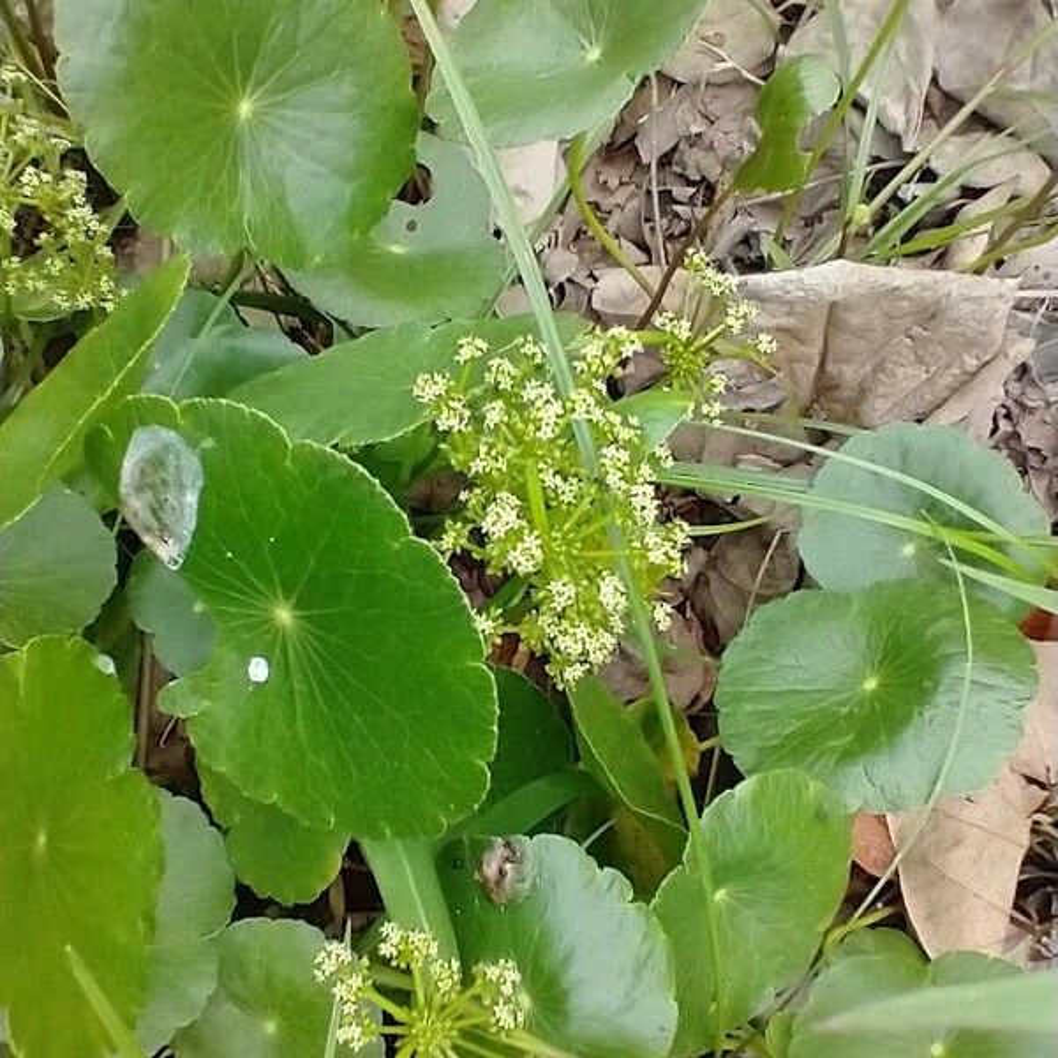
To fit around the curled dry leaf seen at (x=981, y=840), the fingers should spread 27 mm.
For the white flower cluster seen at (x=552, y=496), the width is 37 mm.
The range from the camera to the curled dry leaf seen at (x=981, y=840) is 424 mm.
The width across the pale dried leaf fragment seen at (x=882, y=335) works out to 32 mm.
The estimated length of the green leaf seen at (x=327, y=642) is 77 mm.
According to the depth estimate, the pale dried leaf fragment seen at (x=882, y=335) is 442 mm from the camera.
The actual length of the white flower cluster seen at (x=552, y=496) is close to 53 mm.
